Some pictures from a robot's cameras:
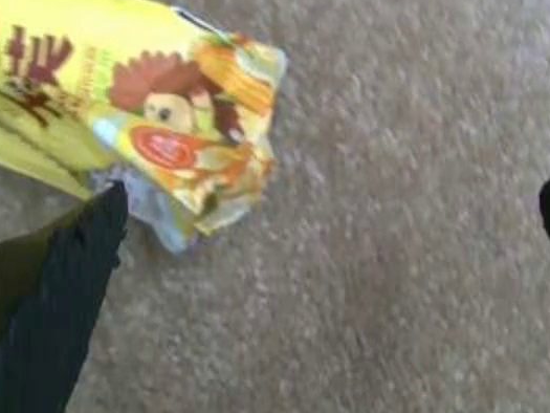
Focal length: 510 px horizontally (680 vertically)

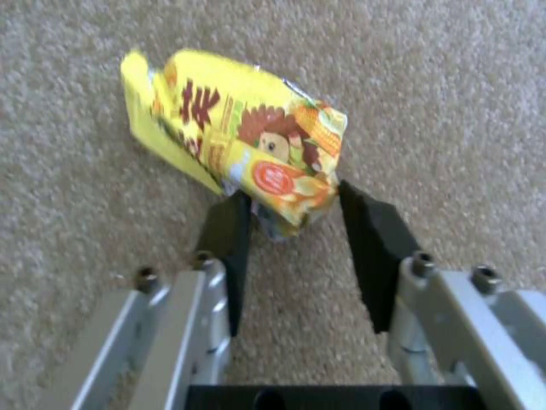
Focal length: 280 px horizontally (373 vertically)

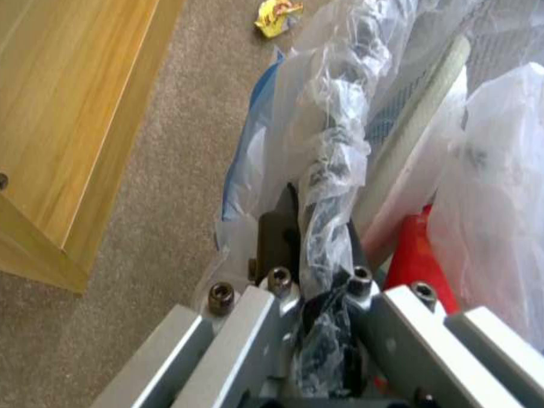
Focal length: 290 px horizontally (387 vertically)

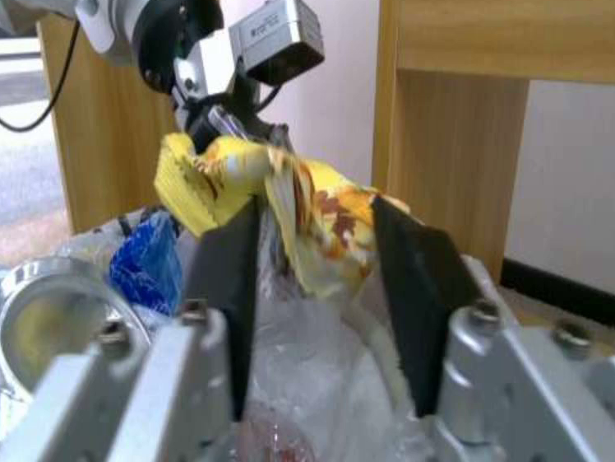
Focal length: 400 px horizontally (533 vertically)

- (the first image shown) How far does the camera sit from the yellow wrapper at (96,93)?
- roughly 142 mm
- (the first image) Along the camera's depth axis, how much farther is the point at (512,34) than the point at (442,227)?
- roughly 30 mm
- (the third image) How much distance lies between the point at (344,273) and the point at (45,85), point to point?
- roughly 377 mm
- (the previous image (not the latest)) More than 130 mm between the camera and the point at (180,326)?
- nope
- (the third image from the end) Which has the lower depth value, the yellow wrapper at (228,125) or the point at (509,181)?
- the yellow wrapper at (228,125)
